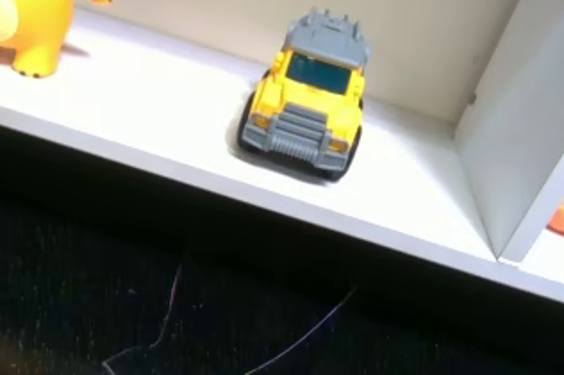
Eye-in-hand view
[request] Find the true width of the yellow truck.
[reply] Measured across, the yellow truck comes to 2.0 in.
